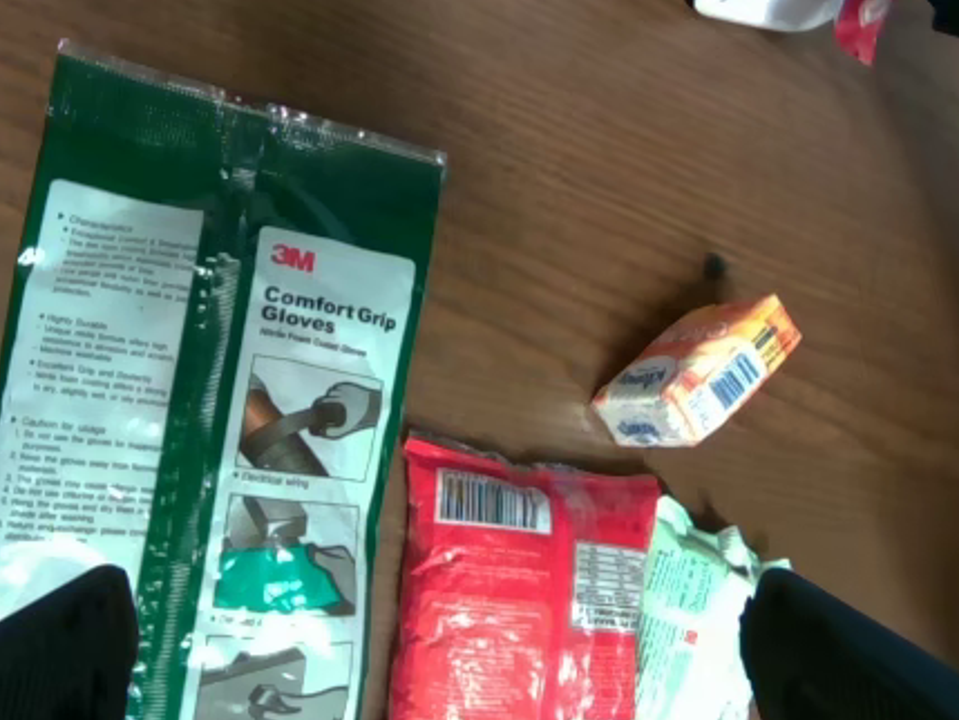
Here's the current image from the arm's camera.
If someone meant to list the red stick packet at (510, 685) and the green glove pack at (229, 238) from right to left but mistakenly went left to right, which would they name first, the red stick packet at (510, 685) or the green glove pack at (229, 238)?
the green glove pack
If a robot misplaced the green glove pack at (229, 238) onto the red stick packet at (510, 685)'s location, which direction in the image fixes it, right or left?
left
